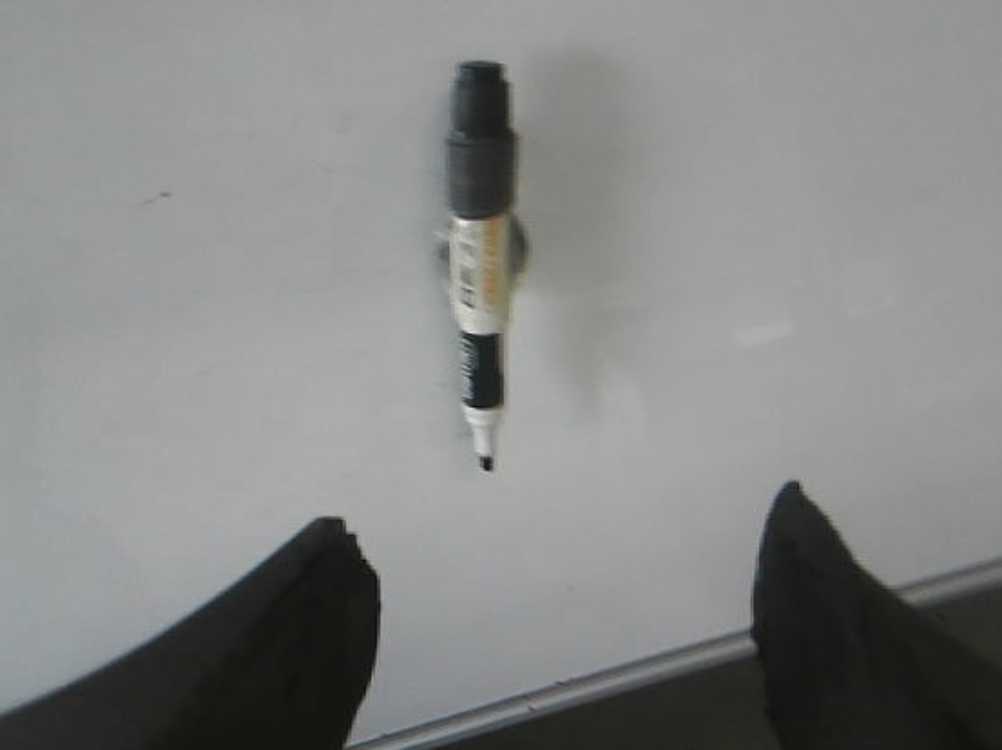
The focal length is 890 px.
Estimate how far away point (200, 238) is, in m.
0.276
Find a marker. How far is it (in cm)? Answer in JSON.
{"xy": [481, 144], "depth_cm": 24.8}
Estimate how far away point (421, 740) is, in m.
0.428
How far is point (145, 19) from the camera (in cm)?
24.0
